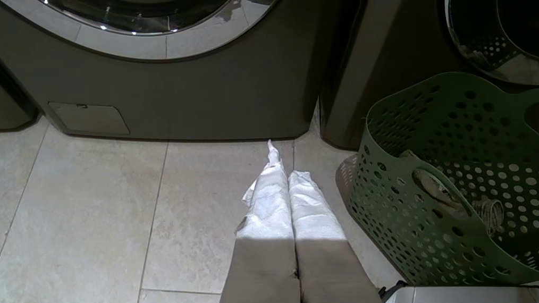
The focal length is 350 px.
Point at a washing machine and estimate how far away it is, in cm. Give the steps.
Location: (151, 69)
Edge pixels: (7, 69), (324, 69)
Apparent size = 324 − 7 = 317 px
Real size ≈ 63.2 cm
Distance from the camera = focal length × real size / apparent size = 350 × 63.2 / 317 = 69.8 cm
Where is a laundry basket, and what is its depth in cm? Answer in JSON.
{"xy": [452, 118], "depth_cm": 71.0}
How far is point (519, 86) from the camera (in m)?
0.637
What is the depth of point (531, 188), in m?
0.665
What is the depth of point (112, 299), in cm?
74.3
